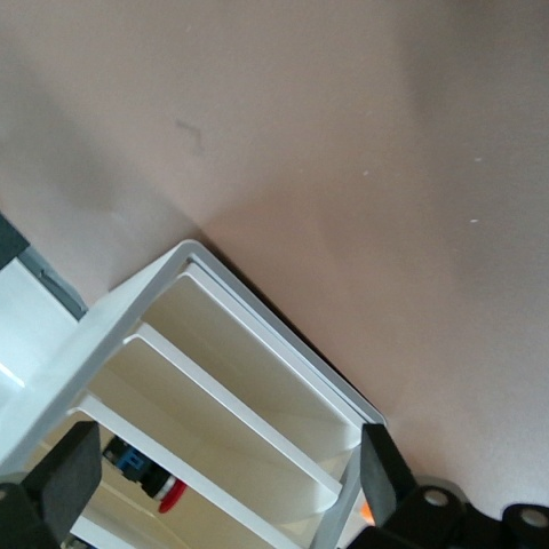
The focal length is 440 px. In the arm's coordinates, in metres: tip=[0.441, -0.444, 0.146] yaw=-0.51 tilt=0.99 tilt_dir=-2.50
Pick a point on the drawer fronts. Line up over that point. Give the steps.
Drawer fronts: at (231, 400)
Where the gripper would land: (387, 192)
Gap right in the image ≈ -0.058 m
Gap up in the image ≈ -0.195 m
Image right, in the arm's axes = (cos(yaw), sin(yaw)) = (cos(-0.51), sin(-0.51)) = (0.873, -0.488)
Image up, in the arm's axes = (-sin(yaw), cos(yaw)) = (0.488, 0.873)
Move = gap right * image right + gap up * image up = -0.058 * (0.873, -0.488) + (-0.195) * (0.488, 0.873) = (-0.146, -0.142) m
Goal = tip + move = (0.441, -0.444) + (-0.146, -0.142) = (0.295, -0.586) m
Length of the move = sqrt((-0.146)^2 + (-0.142)^2) = 0.204 m
Lined up already (within 0.02 m)? 0.204 >= 0.02, so no
